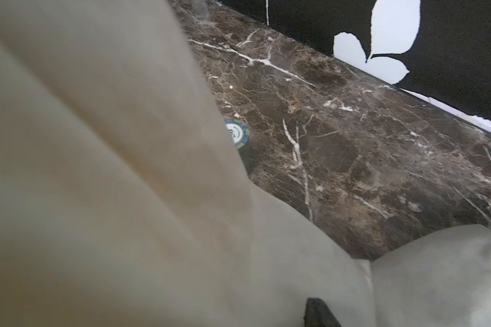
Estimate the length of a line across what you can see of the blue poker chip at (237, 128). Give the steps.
Actual span ≈ 3.3 cm
Opposite edges: (232, 118), (245, 145)
Span in pixels = √((245 − 232)² + (145 − 118)²) = 30 px
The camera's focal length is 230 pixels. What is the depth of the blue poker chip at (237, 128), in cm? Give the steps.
Distance = focal length × actual span / span in pixels = 230 × 3.3 / 30 = 25.3 cm
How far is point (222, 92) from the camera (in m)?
0.369
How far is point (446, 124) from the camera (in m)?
0.332
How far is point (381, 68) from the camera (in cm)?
40.5
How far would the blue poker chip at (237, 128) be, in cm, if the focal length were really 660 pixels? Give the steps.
Distance = focal length × actual span / span in pixels = 660 × 3.3 / 30 = 72.6 cm
